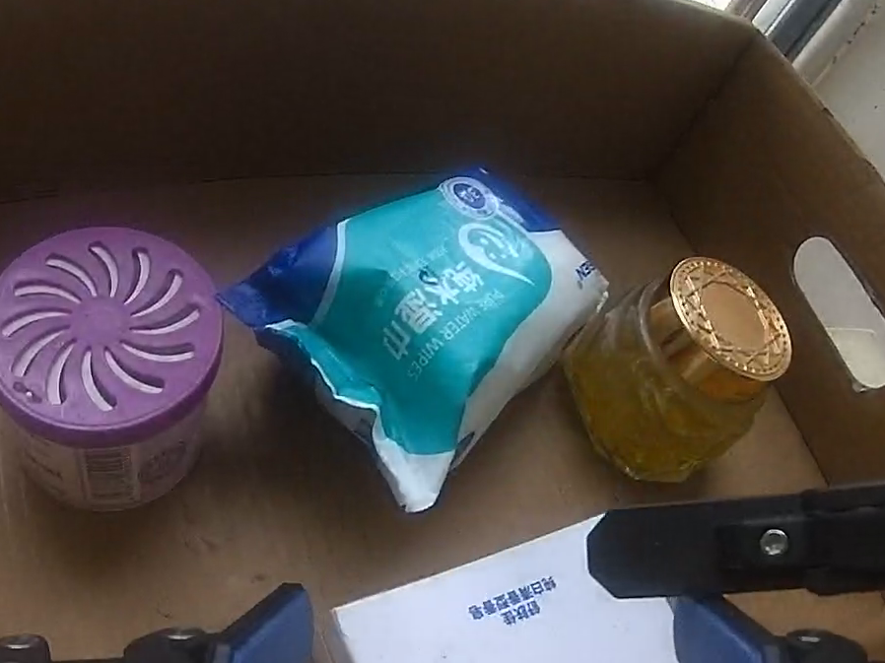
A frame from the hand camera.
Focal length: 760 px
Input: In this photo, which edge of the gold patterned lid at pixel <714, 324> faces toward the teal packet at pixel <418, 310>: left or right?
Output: left
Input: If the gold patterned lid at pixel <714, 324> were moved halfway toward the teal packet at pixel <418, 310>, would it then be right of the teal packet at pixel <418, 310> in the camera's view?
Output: yes
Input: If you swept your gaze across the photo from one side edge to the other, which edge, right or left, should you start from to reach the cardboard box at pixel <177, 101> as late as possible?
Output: right
